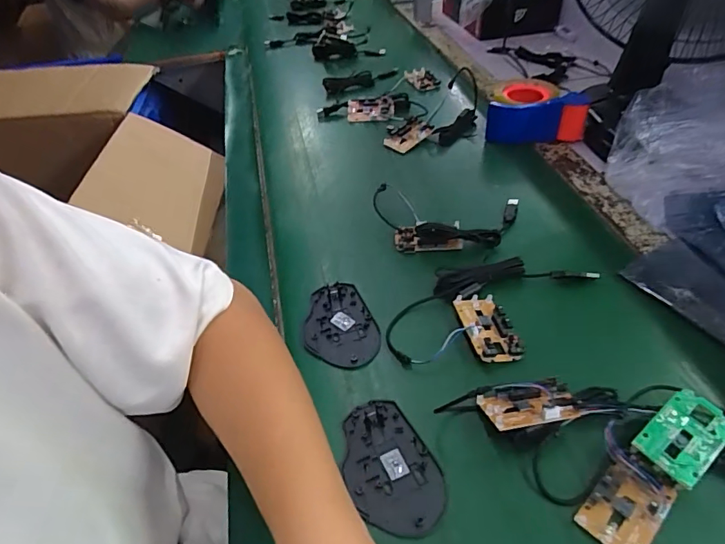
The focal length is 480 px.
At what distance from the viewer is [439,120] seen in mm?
788

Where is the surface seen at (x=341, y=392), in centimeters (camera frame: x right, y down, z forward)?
(-1.9, 11.0, 43.5)

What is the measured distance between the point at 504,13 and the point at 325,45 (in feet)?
1.41

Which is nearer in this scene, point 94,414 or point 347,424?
point 94,414

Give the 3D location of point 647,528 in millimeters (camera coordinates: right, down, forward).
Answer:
(202, 182, 340)

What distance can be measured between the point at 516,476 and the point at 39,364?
0.33 metres

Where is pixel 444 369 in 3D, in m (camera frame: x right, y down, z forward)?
(0.076, 0.090, 0.442)

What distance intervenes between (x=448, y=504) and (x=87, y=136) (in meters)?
0.80

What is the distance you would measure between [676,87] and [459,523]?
2.015 feet

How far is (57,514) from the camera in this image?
0.810 ft

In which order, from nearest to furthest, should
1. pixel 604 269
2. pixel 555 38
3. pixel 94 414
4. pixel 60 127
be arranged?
1. pixel 94 414
2. pixel 604 269
3. pixel 60 127
4. pixel 555 38

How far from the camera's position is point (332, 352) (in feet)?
1.54

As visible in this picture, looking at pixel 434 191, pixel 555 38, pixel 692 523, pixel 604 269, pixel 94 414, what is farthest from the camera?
pixel 555 38

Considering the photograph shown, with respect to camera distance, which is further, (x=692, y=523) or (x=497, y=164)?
(x=497, y=164)

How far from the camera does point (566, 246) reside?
22.41 inches

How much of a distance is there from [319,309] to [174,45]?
1370 mm

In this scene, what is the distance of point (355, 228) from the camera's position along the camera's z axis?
0.61 m

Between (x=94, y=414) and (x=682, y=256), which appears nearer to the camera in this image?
(x=94, y=414)

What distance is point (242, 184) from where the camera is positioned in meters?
0.70

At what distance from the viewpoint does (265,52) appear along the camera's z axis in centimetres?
120.8

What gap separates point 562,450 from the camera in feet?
1.27

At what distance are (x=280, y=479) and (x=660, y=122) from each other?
58.1cm

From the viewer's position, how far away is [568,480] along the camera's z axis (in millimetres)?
370
